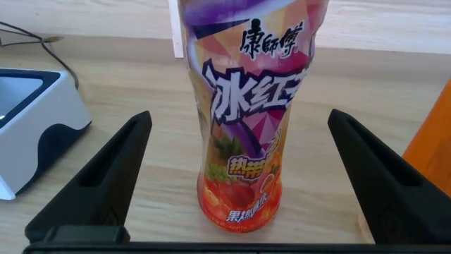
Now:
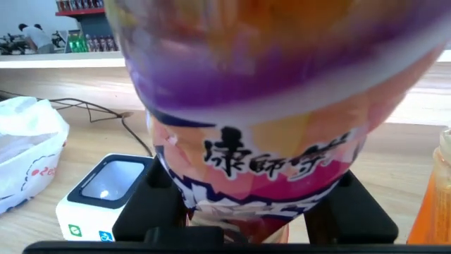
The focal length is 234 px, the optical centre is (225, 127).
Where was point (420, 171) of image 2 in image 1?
[397, 95]
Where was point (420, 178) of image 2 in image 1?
[397, 102]
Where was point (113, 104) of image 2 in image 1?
[37, 27]
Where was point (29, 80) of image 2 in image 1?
out of view
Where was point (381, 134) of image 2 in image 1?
[357, 60]
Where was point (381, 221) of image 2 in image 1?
on the gripper
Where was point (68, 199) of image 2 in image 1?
out of view
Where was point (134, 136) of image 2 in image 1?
[60, 62]
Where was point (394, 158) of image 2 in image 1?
[370, 83]
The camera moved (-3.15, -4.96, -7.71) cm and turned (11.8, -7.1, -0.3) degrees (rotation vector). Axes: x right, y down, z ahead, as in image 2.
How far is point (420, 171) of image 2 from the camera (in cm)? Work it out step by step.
In image 1: (397, 95)
Lens distortion: small
Corrected for the turn = (397, 95) rotated by (-11.8, 7.1, 0.3) degrees = (445, 144)
Shift in y = 144 - 171 = -27 px
Pixels from centre = 144 - 127 = 17 px
Depth = (focal length × move down - pixels from centre × move ahead) / shift = (234 × (-4.96) - 17 × (-7.71)) / (-27) = (-1160.64 - (-131.07)) / (-27) = -1029.57 / (-27) = 38.1 cm
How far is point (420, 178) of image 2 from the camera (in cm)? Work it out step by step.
In image 1: (397, 102)
Lens distortion: small
Corrected for the turn = (397, 102) rotated by (-11.8, 7.1, 0.3) degrees = (446, 151)
Shift in y = 151 - 178 = -27 px
Pixels from centre = 151 - 127 = 24 px
Depth = (focal length × move down - pixels from centre × move ahead) / shift = (234 × (-4.96) - 24 × (-7.71)) / (-27) = (-1160.64 - (-185.04)) / (-27) = -975.6 / (-27) = 36.1 cm
